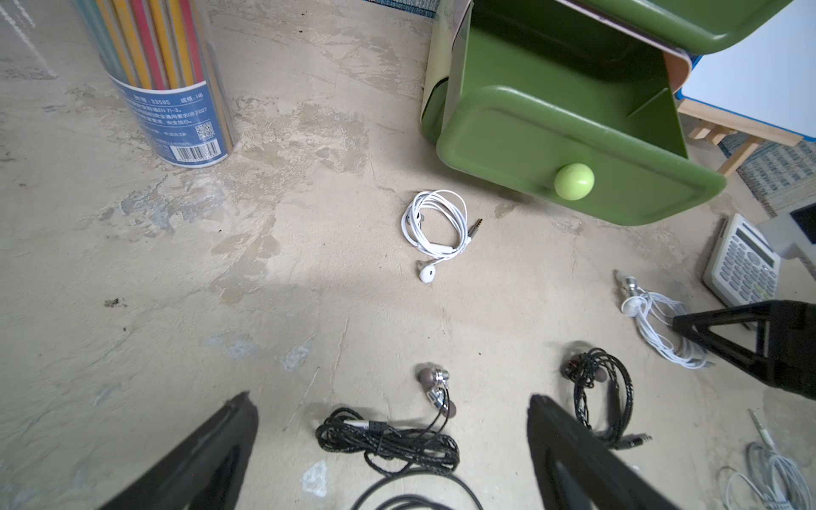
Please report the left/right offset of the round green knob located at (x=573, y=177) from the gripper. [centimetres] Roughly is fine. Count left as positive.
-12
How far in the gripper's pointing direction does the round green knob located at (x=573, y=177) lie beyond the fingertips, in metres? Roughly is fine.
0.13
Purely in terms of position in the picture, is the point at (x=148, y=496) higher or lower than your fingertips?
lower
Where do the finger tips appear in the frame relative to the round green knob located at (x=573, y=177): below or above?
below
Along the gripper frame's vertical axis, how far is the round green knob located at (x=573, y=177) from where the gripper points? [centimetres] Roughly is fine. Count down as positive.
-4
